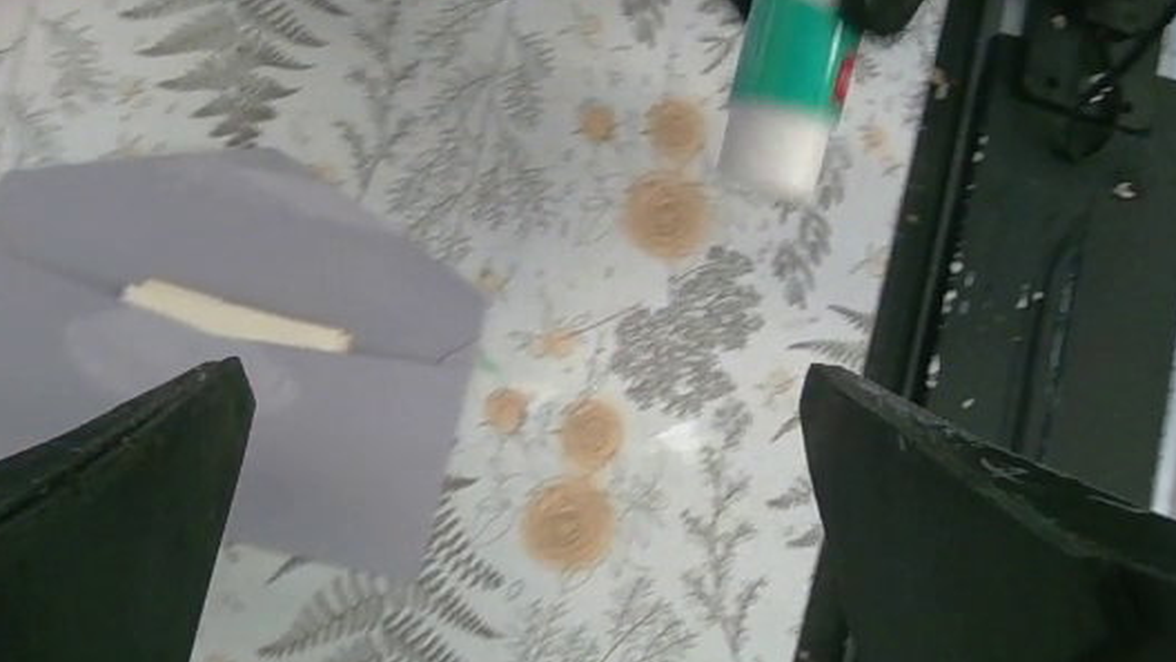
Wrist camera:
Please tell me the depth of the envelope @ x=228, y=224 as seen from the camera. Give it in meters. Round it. That's 0.42 meters.
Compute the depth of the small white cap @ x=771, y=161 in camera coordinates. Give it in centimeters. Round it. About 16 centimeters.
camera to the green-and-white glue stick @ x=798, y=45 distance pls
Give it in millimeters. The green-and-white glue stick @ x=798, y=45 sits about 158 millimeters away.
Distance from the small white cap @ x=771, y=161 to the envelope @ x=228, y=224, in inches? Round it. Estimated: 12 inches.
